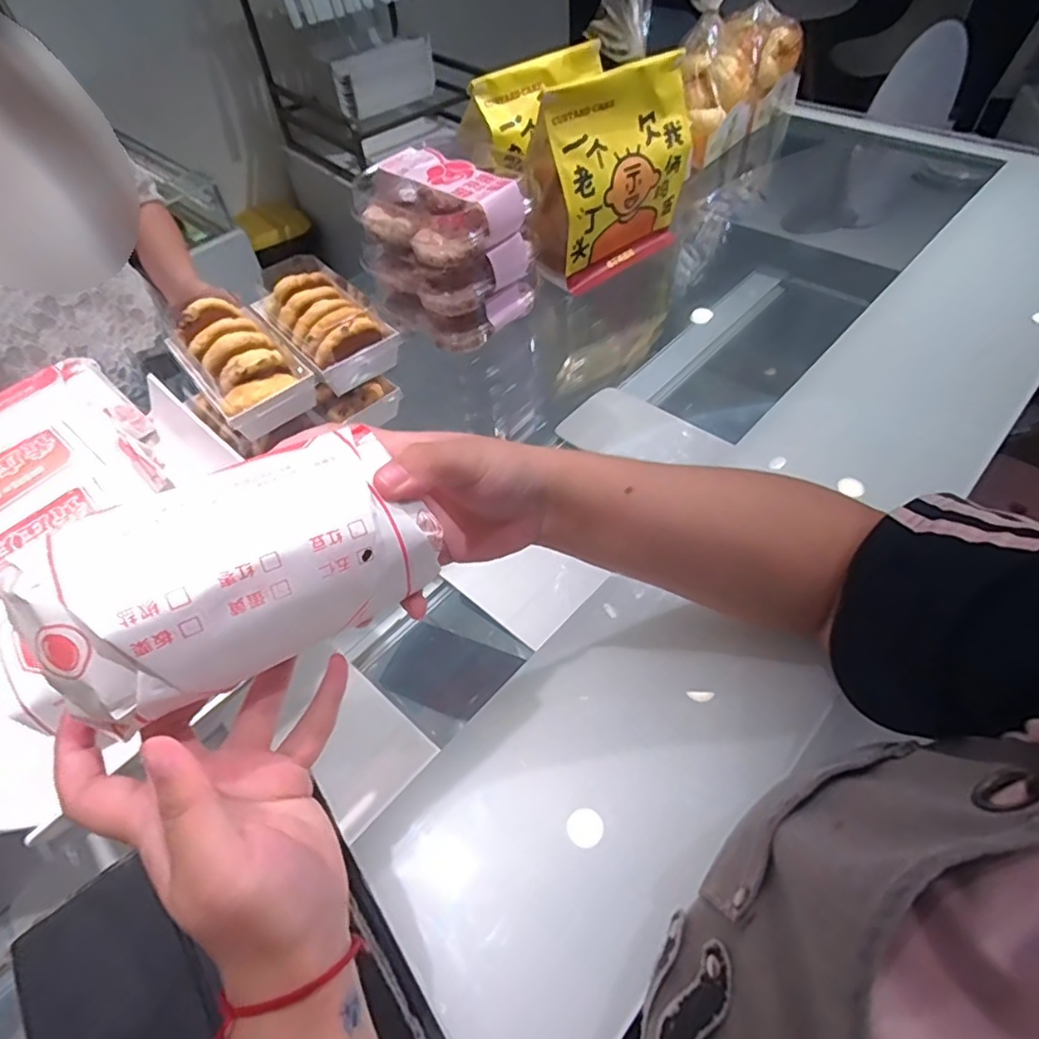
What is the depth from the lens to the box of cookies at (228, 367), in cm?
48.7
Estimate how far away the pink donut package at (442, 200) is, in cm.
58.7
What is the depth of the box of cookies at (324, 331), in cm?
52.3
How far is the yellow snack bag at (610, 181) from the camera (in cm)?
67.5
